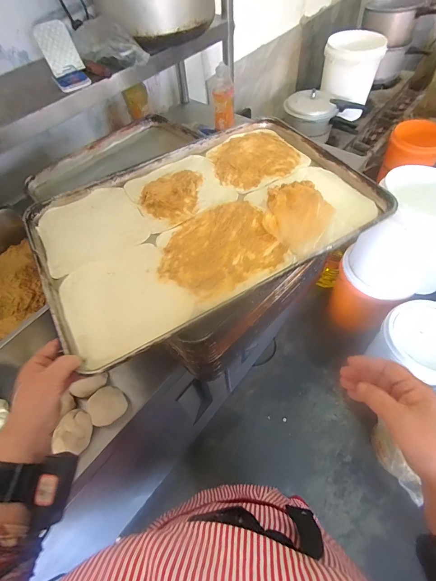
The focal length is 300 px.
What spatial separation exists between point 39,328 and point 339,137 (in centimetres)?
186.2

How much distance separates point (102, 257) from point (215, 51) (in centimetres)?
124.8

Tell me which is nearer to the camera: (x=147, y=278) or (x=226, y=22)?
(x=147, y=278)

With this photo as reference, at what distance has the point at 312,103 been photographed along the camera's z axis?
1.589 metres

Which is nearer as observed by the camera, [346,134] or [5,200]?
[5,200]

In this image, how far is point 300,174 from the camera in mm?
618

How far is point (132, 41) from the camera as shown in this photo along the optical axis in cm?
75.6

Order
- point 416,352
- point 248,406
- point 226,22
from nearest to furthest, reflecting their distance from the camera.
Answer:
point 226,22, point 416,352, point 248,406

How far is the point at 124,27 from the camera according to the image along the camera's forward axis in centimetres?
76.7

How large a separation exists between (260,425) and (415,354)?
2.193 feet

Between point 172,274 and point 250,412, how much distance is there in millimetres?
1013

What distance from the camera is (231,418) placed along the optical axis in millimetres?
1306

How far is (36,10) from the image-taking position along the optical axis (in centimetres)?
81.3

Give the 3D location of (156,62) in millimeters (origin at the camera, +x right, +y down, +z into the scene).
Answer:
(-166, -617, 811)

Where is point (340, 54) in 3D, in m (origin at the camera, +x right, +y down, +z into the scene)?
(0.647, -1.250, 1.594)

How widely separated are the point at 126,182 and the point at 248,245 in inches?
12.43

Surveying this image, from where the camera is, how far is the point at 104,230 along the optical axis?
0.570 m

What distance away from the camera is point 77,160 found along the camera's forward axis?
74.7 centimetres

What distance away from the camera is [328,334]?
146.5 centimetres

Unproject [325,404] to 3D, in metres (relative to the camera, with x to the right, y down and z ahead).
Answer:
(0.479, 0.507, 1.338)

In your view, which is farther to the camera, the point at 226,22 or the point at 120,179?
the point at 226,22

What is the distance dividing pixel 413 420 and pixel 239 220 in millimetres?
403

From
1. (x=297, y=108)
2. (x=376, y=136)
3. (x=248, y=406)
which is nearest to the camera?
(x=248, y=406)
